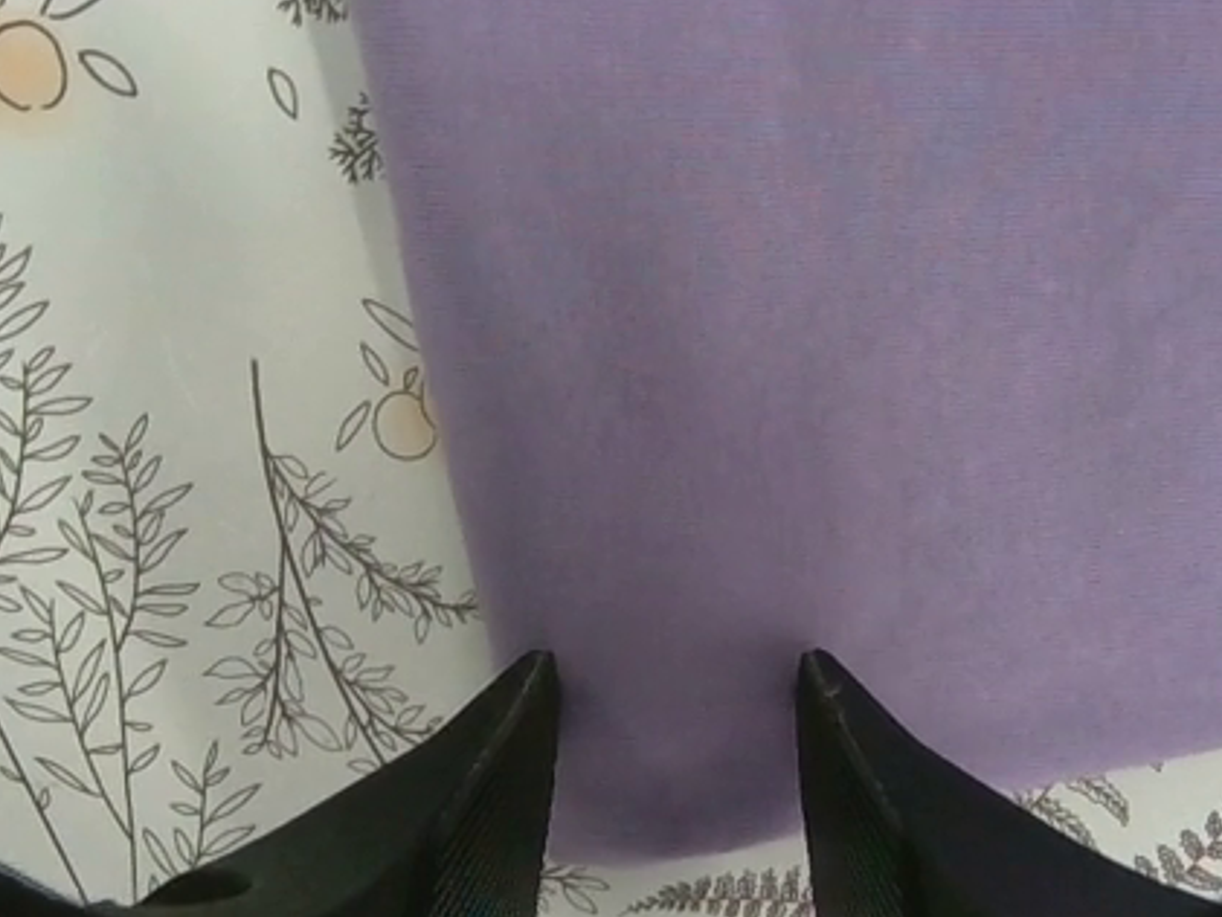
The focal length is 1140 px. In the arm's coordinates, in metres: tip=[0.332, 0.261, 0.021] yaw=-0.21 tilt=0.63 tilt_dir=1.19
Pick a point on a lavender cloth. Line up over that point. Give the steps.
Lavender cloth: at (1008, 262)
Going straight down, the gripper lands at: (668, 662)
Error right in the picture ≈ 0.042 m
Error up in the picture ≈ 0.052 m
Picture right, in the arm's axes = (cos(yaw), sin(yaw)) = (cos(-0.21), sin(-0.21)) = (0.978, -0.208)
Picture up, in the arm's axes = (-sin(yaw), cos(yaw)) = (0.208, 0.978)
Move = error right × picture right + error up × picture up = 0.042 × (0.978, -0.208) + 0.052 × (0.208, 0.978) = (0.052, 0.042) m
Target = tip + move = (0.332, 0.261) + (0.052, 0.042) = (0.384, 0.303) m
Length of the move = √(0.052² + 0.042²) = 0.067 m
Lined up to begin with (within 0.02 m)? 0.067 ≥ 0.02, so no
